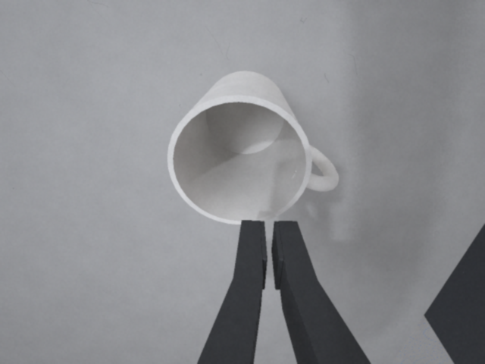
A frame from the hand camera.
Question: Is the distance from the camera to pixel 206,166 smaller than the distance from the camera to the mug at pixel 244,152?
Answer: yes

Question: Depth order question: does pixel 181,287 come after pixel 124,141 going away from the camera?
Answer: yes

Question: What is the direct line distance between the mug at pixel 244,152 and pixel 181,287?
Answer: Measured in 3D, the distance from the mug at pixel 244,152 to pixel 181,287 is 24.9 centimeters.

